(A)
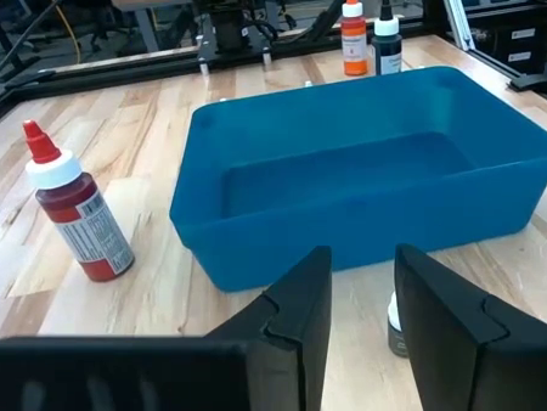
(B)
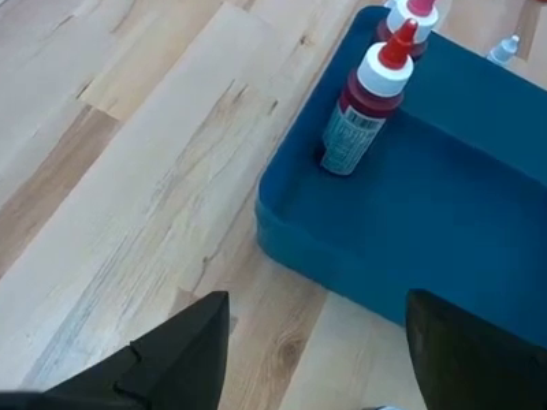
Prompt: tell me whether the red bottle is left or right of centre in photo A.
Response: left

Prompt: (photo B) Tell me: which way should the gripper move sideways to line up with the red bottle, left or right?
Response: right

